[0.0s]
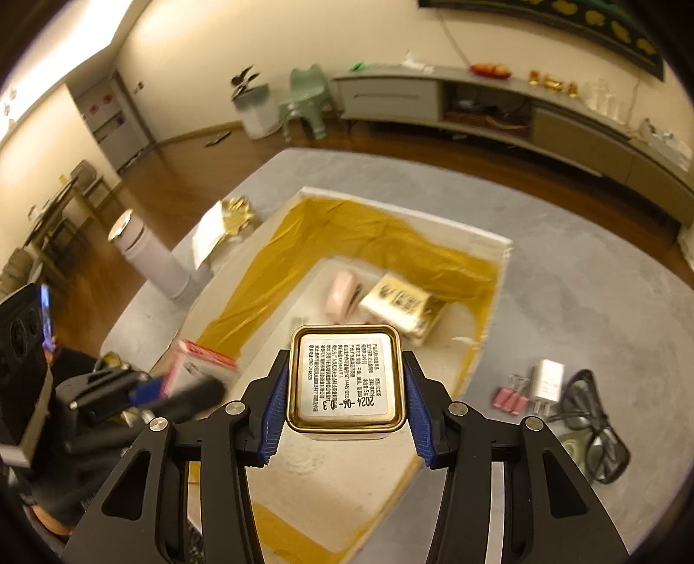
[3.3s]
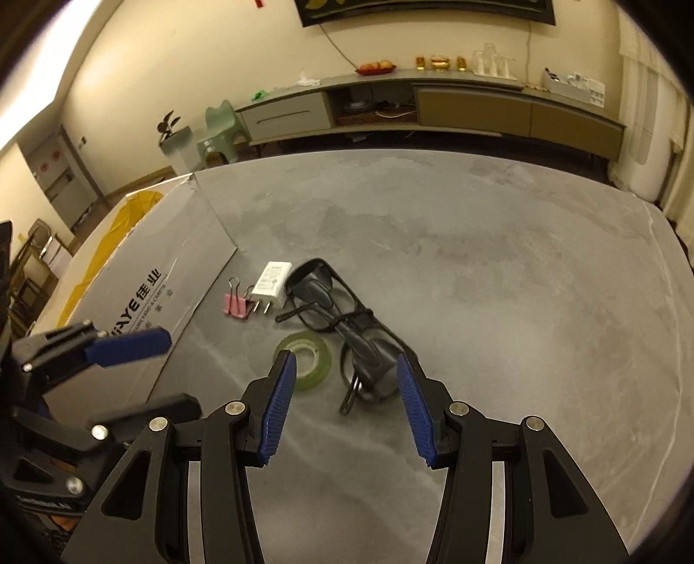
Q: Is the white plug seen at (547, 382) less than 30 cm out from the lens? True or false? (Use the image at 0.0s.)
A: true
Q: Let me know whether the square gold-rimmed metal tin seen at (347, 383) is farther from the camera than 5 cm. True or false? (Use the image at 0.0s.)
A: true
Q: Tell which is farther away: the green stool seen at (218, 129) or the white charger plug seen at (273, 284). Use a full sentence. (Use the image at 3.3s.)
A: Of the green stool seen at (218, 129) and the white charger plug seen at (273, 284), the more remote from the camera is the green stool.
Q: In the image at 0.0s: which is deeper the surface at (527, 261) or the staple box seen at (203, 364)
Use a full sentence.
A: Depth comparison of the surface at (527, 261) and the staple box seen at (203, 364): the farther is the surface at (527, 261).
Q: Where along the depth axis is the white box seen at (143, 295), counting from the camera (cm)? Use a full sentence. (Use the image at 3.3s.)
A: The camera's distance to the white box seen at (143, 295) comes out to 21.1 cm.
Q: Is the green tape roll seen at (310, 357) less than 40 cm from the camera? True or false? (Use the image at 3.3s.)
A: true
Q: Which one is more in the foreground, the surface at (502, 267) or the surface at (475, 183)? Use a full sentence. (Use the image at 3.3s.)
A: When the surface at (502, 267) and the surface at (475, 183) are compared by distance to the camera, the closer is the surface at (502, 267).
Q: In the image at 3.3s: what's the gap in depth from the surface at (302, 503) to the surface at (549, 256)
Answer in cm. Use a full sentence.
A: The extra depth of the surface at (549, 256) over the surface at (302, 503) is 7.5 cm.
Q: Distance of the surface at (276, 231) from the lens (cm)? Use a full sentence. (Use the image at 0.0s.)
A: The z-distance from the camera to the surface at (276, 231) is 27.8 cm.
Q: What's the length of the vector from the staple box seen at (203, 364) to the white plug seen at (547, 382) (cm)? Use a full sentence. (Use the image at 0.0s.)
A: Taking depth into account, the staple box seen at (203, 364) and the white plug seen at (547, 382) are 29.4 cm apart.
